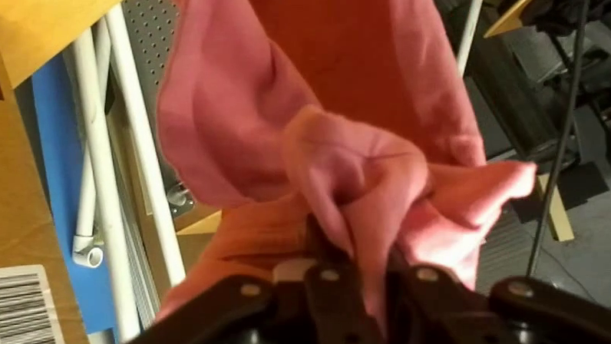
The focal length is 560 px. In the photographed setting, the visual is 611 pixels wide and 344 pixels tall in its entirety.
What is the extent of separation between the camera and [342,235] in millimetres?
143

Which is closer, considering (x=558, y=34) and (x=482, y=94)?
(x=558, y=34)

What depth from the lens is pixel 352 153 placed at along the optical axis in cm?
14.7

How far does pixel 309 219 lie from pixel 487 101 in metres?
2.85

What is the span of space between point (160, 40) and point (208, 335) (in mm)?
1086

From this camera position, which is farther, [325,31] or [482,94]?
[482,94]

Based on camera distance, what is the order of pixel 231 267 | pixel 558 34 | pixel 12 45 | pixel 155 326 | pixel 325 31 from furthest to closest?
pixel 558 34 → pixel 12 45 → pixel 325 31 → pixel 231 267 → pixel 155 326

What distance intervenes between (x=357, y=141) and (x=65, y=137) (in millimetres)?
1211

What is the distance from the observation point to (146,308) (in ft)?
4.04

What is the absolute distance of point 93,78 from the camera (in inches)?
35.25

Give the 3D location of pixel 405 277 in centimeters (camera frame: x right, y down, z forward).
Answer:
(2.2, 2.4, 13.0)

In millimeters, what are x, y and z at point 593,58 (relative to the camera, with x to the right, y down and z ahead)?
(1877, -745, 3937)

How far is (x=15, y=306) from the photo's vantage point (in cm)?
31.7

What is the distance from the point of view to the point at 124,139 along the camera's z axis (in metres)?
1.12

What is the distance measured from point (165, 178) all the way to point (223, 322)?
1.07 metres

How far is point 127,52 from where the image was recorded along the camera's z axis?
1006mm

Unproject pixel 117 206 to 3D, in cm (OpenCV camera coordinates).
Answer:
(-30.9, 5.6, 89.6)

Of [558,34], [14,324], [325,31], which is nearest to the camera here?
[325,31]

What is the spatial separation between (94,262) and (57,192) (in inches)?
7.07

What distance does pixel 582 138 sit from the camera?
4291 millimetres

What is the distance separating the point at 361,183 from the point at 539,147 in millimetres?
2797

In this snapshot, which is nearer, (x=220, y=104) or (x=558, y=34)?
(x=220, y=104)

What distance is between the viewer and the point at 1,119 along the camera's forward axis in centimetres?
36.4
